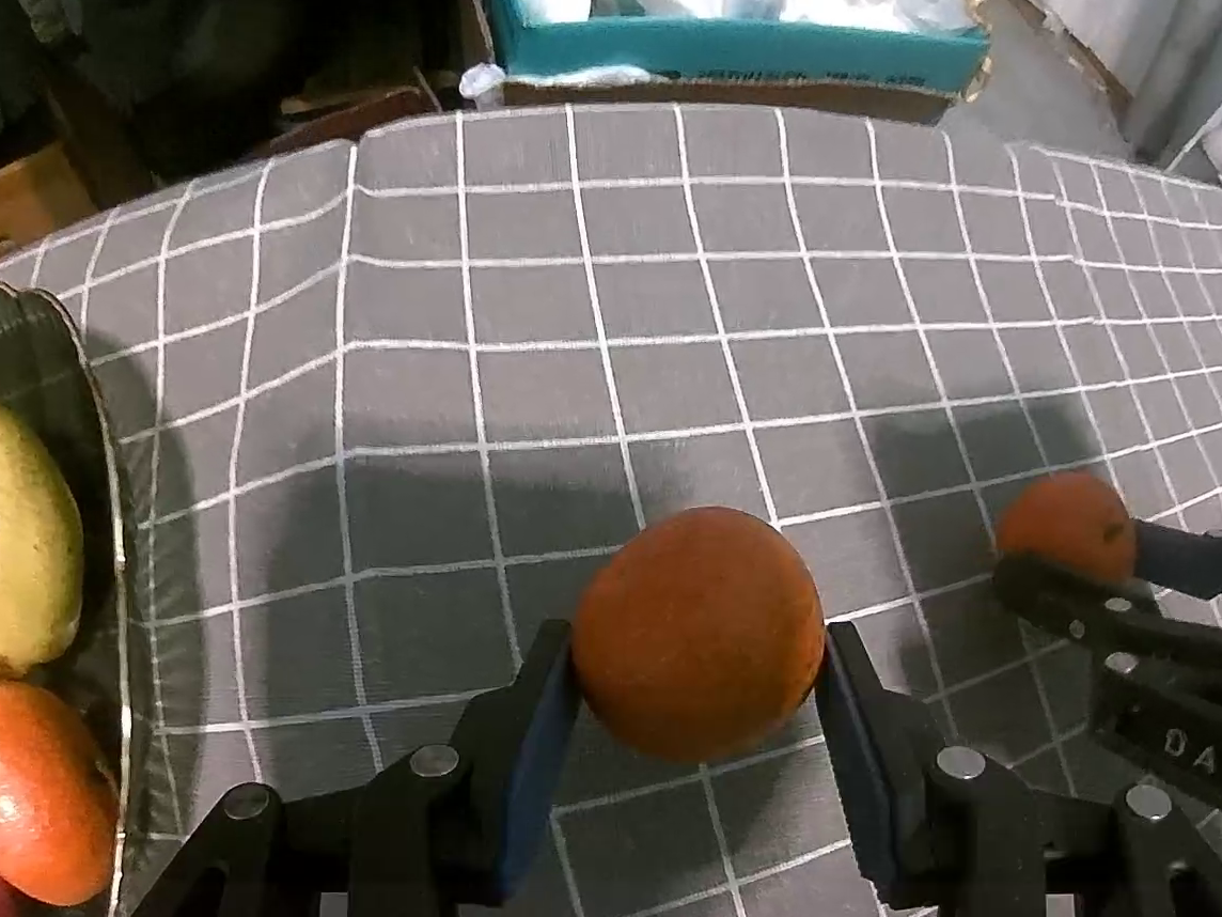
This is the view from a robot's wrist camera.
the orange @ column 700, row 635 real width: 42 mm
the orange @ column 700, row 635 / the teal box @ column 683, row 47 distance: 361 mm
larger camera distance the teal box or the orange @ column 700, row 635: the teal box
